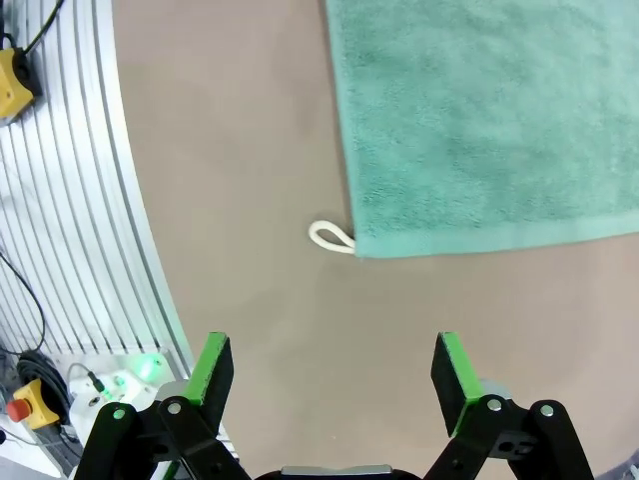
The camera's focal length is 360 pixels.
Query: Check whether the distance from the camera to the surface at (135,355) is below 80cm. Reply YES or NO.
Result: YES
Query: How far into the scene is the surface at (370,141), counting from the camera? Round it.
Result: 22cm
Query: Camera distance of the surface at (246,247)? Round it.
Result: 25cm
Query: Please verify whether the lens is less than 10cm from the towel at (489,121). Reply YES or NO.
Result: NO
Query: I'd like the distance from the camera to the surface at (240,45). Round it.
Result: 20cm
